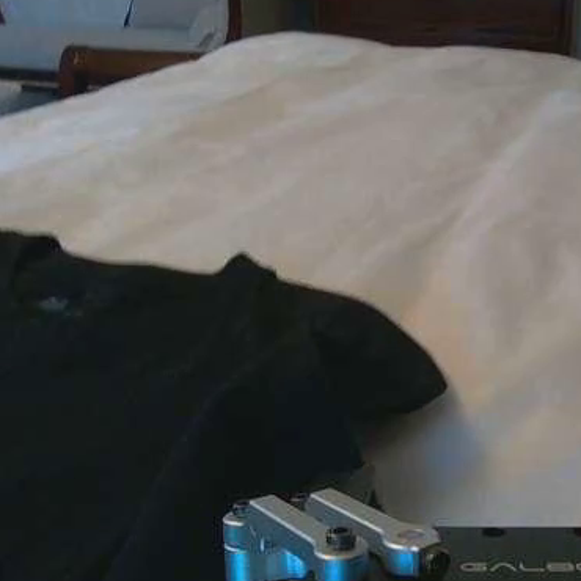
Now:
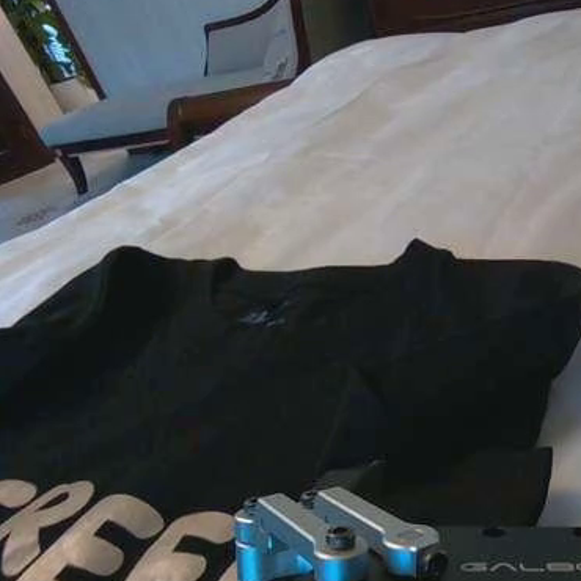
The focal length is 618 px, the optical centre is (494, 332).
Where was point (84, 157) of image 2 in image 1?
out of view
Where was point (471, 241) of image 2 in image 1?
[304, 263]
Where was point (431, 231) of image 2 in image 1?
[267, 246]
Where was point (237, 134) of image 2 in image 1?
[119, 101]
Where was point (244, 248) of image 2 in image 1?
[73, 227]
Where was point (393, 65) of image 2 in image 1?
[304, 64]
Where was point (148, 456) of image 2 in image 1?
out of view
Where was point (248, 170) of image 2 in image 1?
[110, 144]
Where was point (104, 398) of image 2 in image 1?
out of view
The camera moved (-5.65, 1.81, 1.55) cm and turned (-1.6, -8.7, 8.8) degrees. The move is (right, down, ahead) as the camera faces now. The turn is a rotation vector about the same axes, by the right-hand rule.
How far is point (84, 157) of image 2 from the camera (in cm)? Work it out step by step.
Match in image 1: out of view, so can't triangulate
Estimated depth ≈ 382.7 cm
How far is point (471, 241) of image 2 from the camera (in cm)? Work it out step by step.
Match in image 1: (304, 263)
Lens distortion: small
Corrected for the turn = (304, 263) rotated by (1.6, 8.7, -8.8) degrees = (393, 270)
Parallax in x = 393 - 471 = -78 px
Pixels from centre = 393 - 494 = -101 px
Depth = (focal length · move right - pixels from centre · move ahead) / parallax = (618 · (-5.65) - (-101) · 1.55) / (-78) = (-3491.7 - (-156.55)) / (-78) = -3335.15 / (-78) = 42.8 cm
